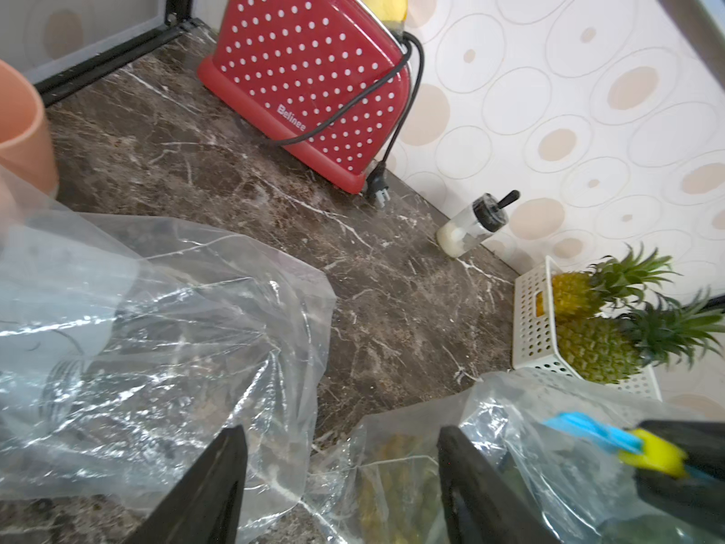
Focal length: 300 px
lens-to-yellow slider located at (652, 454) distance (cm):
9.4
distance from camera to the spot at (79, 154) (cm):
28.2
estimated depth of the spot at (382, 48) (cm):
36.5
